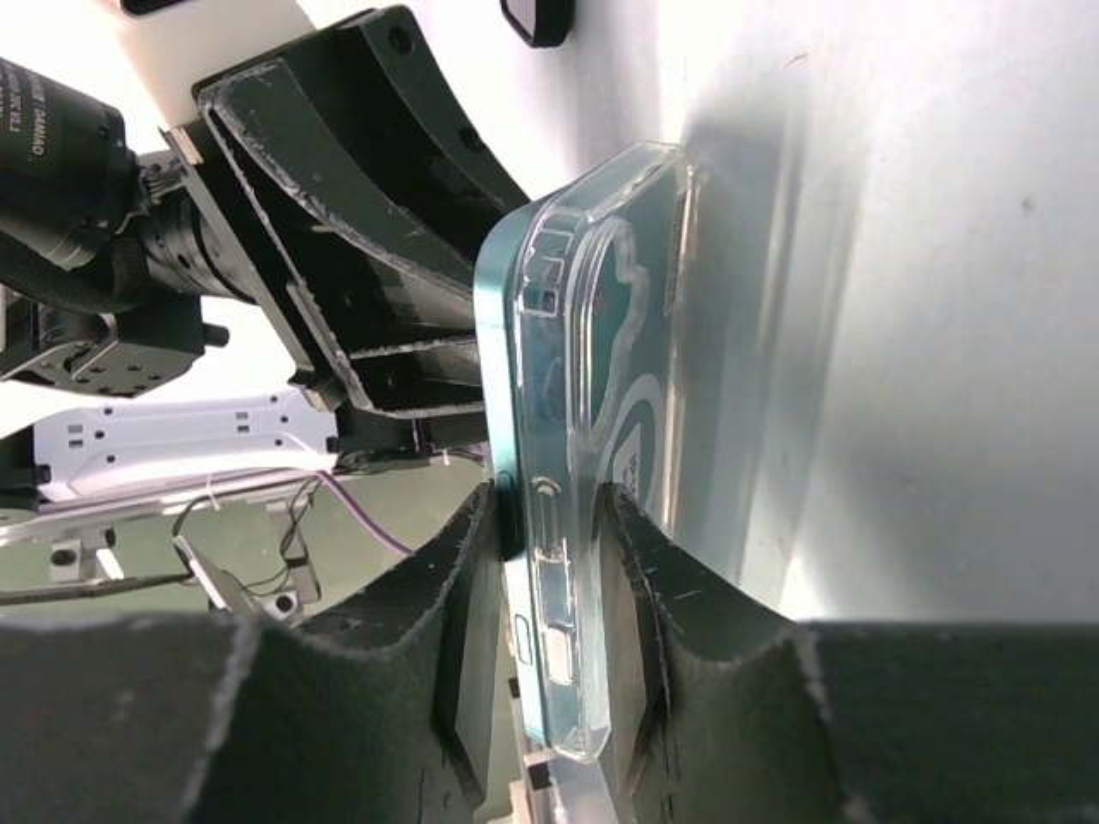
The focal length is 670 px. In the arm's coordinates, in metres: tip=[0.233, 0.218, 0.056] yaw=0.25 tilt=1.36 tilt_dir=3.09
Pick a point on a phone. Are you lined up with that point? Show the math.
Phone: pixel (503, 344)
Spot straight below the gripper: (739, 463)
Offset right in the image ≈ 0.000 m
Offset up in the image ≈ 0.038 m
Image right, in the arm's axes = (cos(yaw), sin(yaw)) = (cos(0.25), sin(0.25)) = (0.969, 0.247)
Image up, in the arm's axes = (-sin(yaw), cos(yaw)) = (-0.247, 0.969)
Move = offset right × image right + offset up × image up = 0.000 × (0.969, 0.247) + 0.038 × (-0.247, 0.969) = (-0.009, 0.037) m
New position = tip + move = (0.233, 0.218) + (-0.009, 0.037) = (0.224, 0.255) m
Distance to move = √((-0.009)² + 0.037²) = 0.038 m
Lined up (within 0.02 m)? 0.038 ≥ 0.02, so no
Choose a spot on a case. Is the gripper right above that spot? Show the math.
Case: pixel (593, 428)
Spot straight below the gripper: (739, 463)
Offset right in the image ≈ 0.006 m, after correcting for the viewing angle (in raw pixels, the point is left of the landing spot)
Offset up in the image ≈ 0.020 m
Image right, in the arm's axes = (cos(yaw), sin(yaw)) = (cos(0.25), sin(0.25)) = (0.969, 0.247)
Image up, in the arm's axes = (-sin(yaw), cos(yaw)) = (-0.247, 0.969)
Move = offset right × image right + offset up × image up = 0.006 × (0.969, 0.247) + 0.020 × (-0.247, 0.969) = (0.001, 0.021) m
New position = tip + move = (0.233, 0.218) + (0.001, 0.021) = (0.234, 0.239) m
Distance to move = √(0.001² + 0.021²) = 0.021 m
Lined up (within 0.02 m)? 0.021 ≥ 0.02, so no
